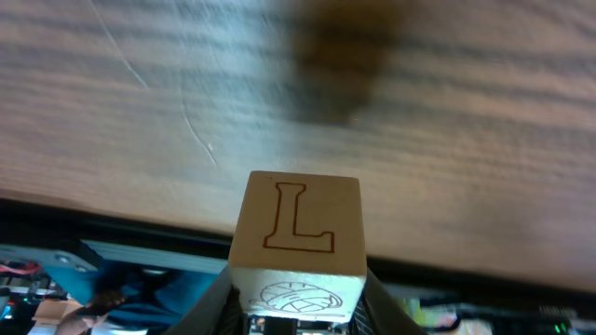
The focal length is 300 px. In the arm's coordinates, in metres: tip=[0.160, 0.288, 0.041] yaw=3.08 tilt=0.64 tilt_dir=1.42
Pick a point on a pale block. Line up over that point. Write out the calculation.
Pale block: at (296, 260)
Spot straight below the gripper: (303, 149)
Offset right in the picture: about 0.000 m
Offset up in the picture: about 0.028 m (measured parallel to the ground, though from here the point appears below the landing spot)
Picture right, in the arm's axes = (cos(yaw), sin(yaw)) = (cos(3.08), sin(3.08)) = (-0.998, 0.062)
Picture up, in the arm's axes = (-sin(yaw), cos(yaw)) = (-0.062, -0.998)
Move = offset right * picture right + offset up * picture up = 0.000 * (-0.998, 0.062) + 0.028 * (-0.062, -0.998) = (-0.002, -0.028) m
New position = tip + move = (0.160, 0.288) + (-0.002, -0.028) = (0.158, 0.260) m
Length of the move = sqrt((-0.002)^2 + (-0.028)^2) = 0.028 m
Lined up already (within 0.02 m)? 0.028 >= 0.02, so no
